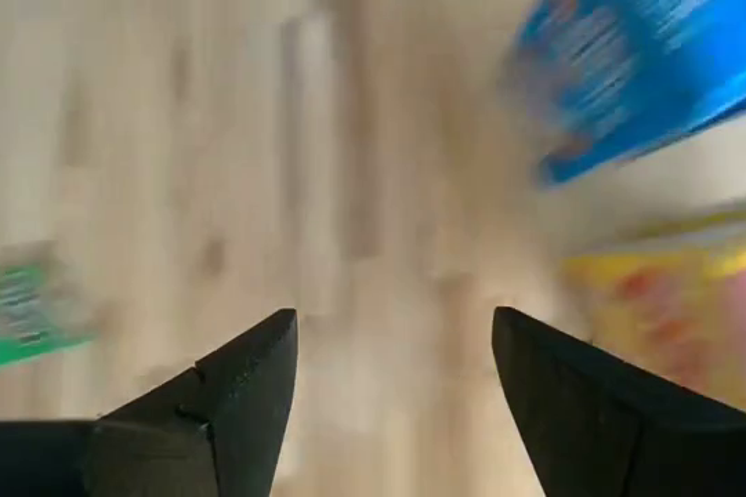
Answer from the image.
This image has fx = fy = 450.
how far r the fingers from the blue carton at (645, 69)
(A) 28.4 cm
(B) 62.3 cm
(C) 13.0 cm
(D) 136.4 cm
(C) 13.0 cm
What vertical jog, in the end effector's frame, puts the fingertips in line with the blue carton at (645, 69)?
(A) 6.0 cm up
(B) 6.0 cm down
(A) 6.0 cm up
